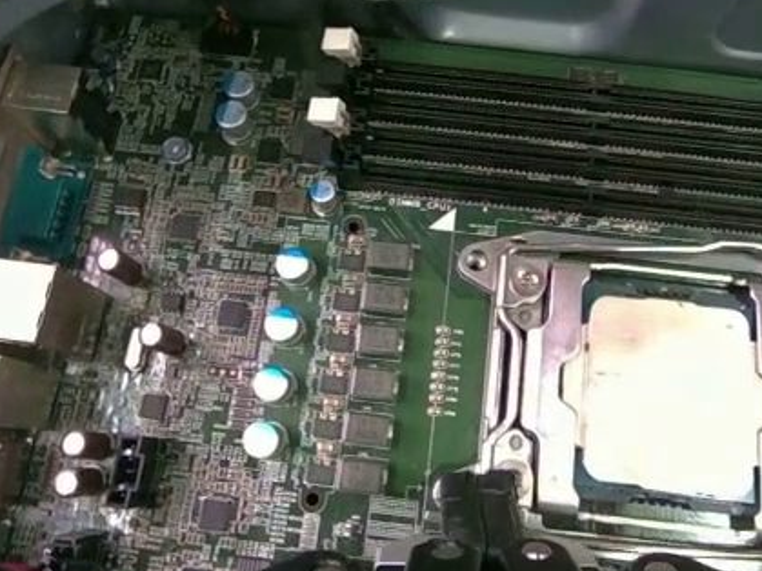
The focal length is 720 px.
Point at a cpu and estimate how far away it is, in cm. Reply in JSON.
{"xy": [666, 395], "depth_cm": 16.7}
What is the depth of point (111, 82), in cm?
20.0
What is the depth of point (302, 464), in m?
0.17
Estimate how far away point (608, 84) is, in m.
0.20
